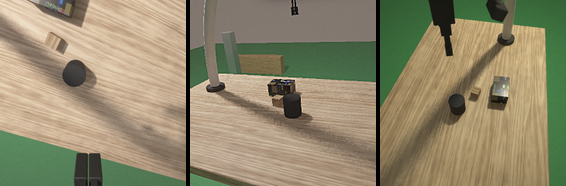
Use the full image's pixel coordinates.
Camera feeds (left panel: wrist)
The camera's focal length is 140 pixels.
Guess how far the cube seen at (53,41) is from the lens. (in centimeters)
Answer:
About 34.8 centimeters.
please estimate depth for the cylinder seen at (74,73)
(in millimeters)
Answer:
Approximately 352 millimeters.
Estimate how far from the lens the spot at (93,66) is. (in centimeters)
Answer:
I'd say 41.4 centimeters.
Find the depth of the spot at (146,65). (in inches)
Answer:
About 16.6 inches from the camera.
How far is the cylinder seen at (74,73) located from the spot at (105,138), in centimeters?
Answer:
30.7 centimeters or so.
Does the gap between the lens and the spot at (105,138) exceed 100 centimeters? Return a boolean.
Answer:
False
